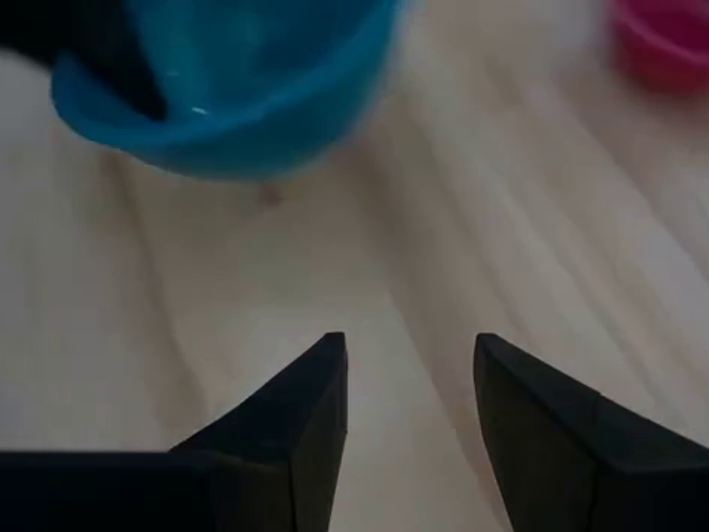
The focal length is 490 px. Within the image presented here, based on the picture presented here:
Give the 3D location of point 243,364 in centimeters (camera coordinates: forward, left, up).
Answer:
(24.7, 5.6, -5.0)

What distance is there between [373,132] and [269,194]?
71 mm

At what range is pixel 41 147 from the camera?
1.014 ft

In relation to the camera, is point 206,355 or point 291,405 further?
point 206,355

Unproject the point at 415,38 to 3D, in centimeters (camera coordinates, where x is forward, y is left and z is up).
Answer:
(30.4, -3.9, 14.3)

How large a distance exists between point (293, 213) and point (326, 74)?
114mm

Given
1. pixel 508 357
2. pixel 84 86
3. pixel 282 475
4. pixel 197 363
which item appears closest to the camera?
pixel 282 475

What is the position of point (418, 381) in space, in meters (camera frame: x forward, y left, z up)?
(0.234, -0.031, -0.056)

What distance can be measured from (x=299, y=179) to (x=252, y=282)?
65 mm

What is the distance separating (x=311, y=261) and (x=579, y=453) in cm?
20.8

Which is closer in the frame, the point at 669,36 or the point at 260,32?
the point at 260,32

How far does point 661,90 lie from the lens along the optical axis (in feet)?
0.885

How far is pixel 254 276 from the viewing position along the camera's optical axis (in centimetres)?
26.2

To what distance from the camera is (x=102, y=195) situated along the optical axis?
291mm

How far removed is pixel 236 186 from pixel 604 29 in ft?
0.790

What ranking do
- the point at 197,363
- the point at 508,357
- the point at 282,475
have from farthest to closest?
1. the point at 197,363
2. the point at 508,357
3. the point at 282,475

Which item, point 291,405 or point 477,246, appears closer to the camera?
point 291,405

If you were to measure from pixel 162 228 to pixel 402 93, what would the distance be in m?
0.161

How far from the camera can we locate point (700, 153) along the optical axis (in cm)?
25.6

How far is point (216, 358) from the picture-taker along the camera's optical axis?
0.249 meters

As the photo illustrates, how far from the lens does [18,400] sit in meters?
0.254

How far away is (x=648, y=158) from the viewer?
0.848 ft

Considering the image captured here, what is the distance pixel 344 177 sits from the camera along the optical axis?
0.276m
